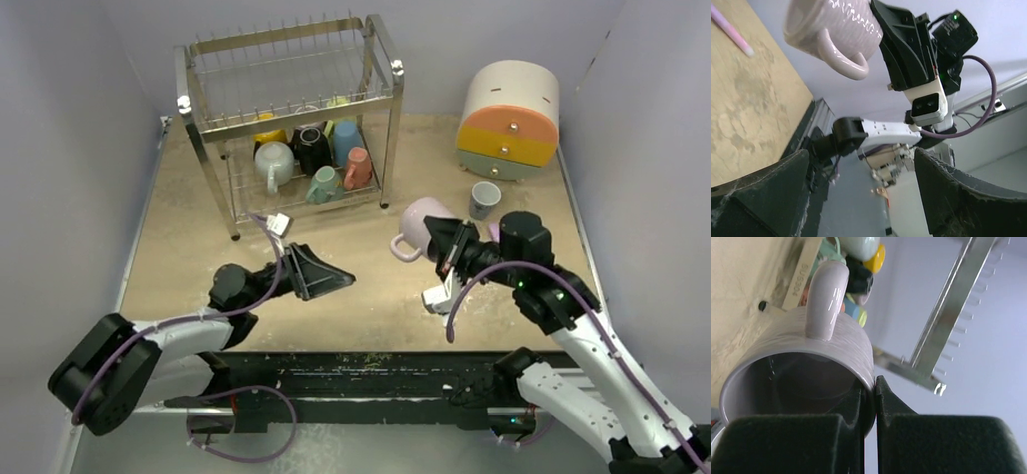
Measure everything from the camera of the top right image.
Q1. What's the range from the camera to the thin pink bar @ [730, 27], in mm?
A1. I'd say 410 millimeters.

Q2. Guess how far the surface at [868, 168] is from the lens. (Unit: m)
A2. Looks like 0.930 meters.

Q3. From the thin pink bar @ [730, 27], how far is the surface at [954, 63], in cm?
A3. Straight line: 47.5 centimeters.

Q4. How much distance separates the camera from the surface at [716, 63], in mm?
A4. Maybe 354 millimeters.

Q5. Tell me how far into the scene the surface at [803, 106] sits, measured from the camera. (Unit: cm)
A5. 61.1 centimeters.

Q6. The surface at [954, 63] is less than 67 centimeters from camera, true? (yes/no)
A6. yes

